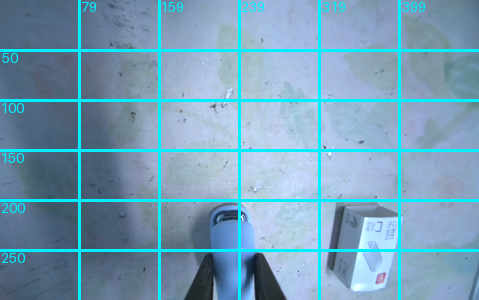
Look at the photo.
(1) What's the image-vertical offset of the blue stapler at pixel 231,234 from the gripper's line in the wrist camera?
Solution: 0.018 meters up
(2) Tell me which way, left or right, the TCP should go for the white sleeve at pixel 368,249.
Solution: Right
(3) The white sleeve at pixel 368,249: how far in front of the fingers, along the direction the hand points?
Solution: 0.016 meters
